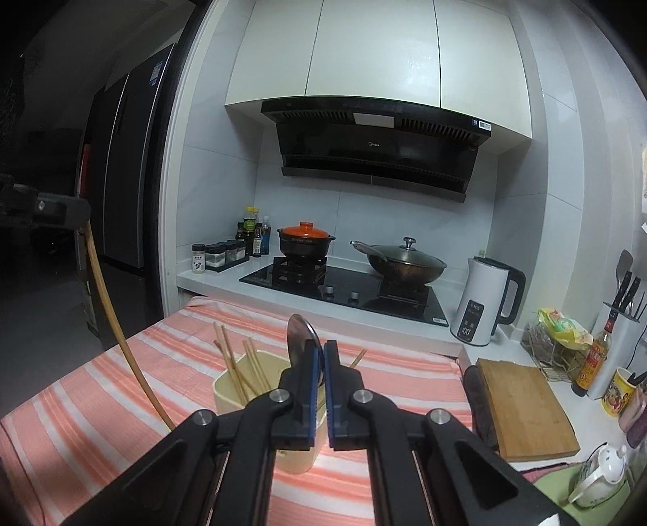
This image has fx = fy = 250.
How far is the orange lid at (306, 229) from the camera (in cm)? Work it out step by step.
True size ~ 16.2 cm
Endpoints: (286, 227), (324, 231)
Size in the image = sqrt((324 - 286)**2 + (231 - 227)**2) = 38 px
Depth = focal length * true size / size in the image = 250 * 16.2 / 38 = 106.6 cm
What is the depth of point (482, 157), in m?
0.94
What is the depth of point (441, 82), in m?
0.60
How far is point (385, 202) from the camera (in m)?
1.15
